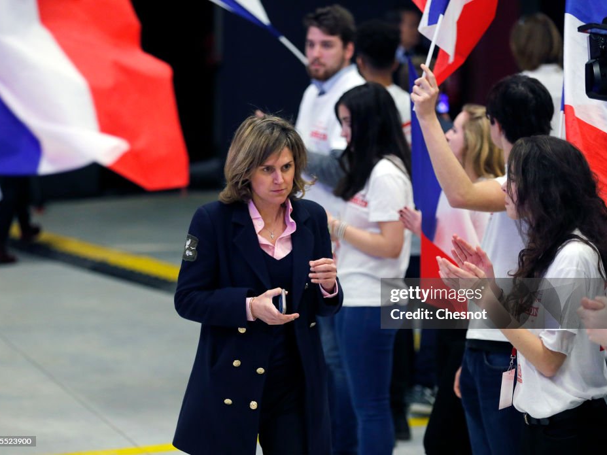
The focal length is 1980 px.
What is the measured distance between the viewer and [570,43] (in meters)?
7.84

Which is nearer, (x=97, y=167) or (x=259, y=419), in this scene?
(x=259, y=419)

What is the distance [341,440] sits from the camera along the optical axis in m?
9.79

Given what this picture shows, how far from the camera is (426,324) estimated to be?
1140 cm

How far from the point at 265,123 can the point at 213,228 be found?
0.43 m

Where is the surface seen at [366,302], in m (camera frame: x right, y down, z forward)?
(0.29, 0.34, 9.05)

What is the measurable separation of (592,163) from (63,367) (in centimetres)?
675

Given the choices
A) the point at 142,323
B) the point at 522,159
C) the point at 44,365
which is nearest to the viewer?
the point at 522,159

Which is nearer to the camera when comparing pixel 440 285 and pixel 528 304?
pixel 528 304

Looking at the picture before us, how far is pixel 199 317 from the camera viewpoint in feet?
21.6

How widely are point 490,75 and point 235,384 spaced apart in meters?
21.0

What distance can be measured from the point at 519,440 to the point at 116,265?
13840 mm

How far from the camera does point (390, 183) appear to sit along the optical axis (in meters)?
8.97

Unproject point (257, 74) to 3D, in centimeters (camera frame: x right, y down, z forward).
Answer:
(-70, -233, 3004)

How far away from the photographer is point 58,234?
2442 centimetres

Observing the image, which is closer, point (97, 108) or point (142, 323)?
point (97, 108)

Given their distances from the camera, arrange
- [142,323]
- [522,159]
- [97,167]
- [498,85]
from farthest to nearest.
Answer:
[97,167] > [142,323] > [498,85] > [522,159]

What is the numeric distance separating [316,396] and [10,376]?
670cm

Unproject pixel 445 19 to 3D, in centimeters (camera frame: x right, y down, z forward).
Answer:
(59, -87, 825)

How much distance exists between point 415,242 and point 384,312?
9.10 feet

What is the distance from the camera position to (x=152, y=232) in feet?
82.7

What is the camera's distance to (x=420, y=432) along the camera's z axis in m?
11.5

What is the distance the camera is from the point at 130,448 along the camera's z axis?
1068 centimetres
